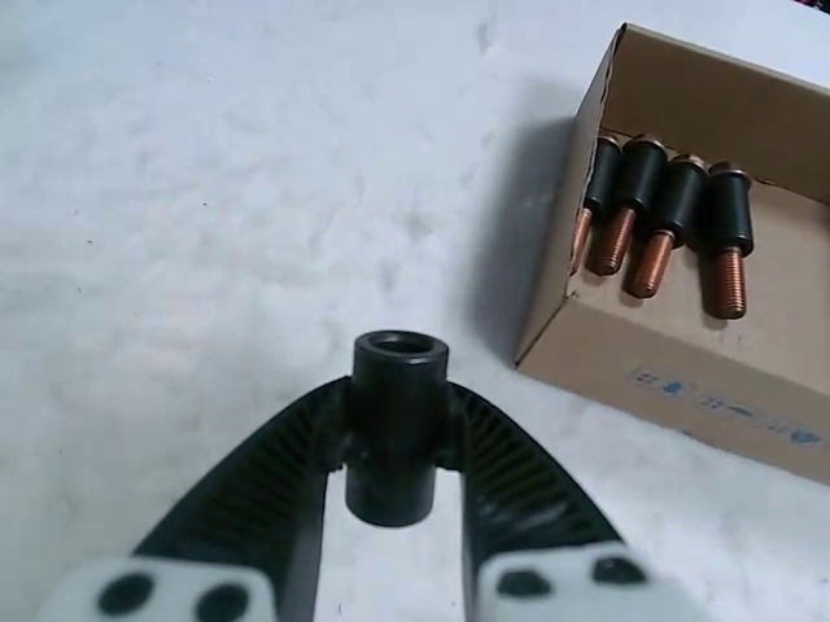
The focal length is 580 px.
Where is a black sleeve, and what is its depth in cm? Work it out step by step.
Pixel: (396, 447)
Edge pixels: (402, 331), (402, 526)
Span in pixels = 526 − 331 = 195 px
True span ≈ 4.3 cm
Distance = focal length × true span / span in pixels = 580 × 4.3 / 195 = 12.8 cm
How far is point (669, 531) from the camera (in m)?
0.191
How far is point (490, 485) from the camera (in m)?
0.098
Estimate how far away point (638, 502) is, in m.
0.194
